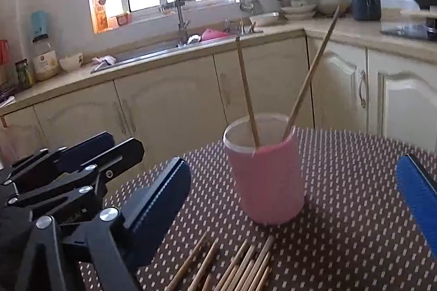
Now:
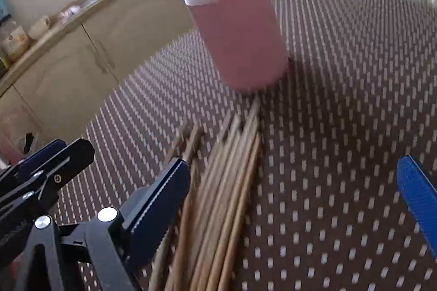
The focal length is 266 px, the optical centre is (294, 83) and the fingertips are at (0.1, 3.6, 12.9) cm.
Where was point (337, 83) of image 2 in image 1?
[342, 232]
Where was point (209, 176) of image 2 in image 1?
[220, 289]
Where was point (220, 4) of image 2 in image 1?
[255, 158]
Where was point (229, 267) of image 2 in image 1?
out of view
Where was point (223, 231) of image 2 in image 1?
out of view
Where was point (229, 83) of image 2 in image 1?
[249, 214]
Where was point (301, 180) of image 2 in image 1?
out of view
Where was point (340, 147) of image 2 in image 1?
[333, 290]
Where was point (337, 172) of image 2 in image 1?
out of view
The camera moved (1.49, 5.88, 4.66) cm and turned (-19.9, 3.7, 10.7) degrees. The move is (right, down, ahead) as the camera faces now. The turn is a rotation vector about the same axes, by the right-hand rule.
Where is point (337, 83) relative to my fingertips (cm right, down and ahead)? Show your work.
Same point in image 1: (342, 232)
Lens distortion: too large to triangulate
Estimated depth ~ 25.4 cm
Right of the camera = (x - centre x) * depth / focal length = (337 - 294) * 25.4 / 266 = 4.1 cm
Down from the camera = (y - centre y) * depth / focal length = (83 - 83) * 25.4 / 266 = 0.0 cm
Offset = (right, down, depth) - fingertips = (4.1, 0.0, 25.4) - (0.1, 3.6, 12.9) = (4.0, -3.6, 12.5) cm
Between the fingers? no
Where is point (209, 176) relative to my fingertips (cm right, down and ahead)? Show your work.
Same point in image 1: (220, 289)
Lens distortion: large, but it has little effect on this depth
Without the rotation = (220, 289) rotated by (19.9, -3.7, -10.7) degrees = (242, 180)
Parallax in x = 242 - 209 = 33 px
Pixels from centre = 242 - 294 = -52 px
Depth = (focal length * move right - pixels from centre * move ahead) / parallax = (266 * 1.49 - (-52) * 4.66) / 33 = (396.34 - (-242.32)) / 33 = 638.66 / 33 = 19.4 cm
Right of the camera ~ -6.7 cm
Down from the camera ~ 7.4 cm
Offset = (right, down, depth) - fingertips = (-6.7, 7.4, 19.4) - (0.1, 3.6, 12.9) = (-6.8, 3.8, 6.5) cm
Between the fingers? no
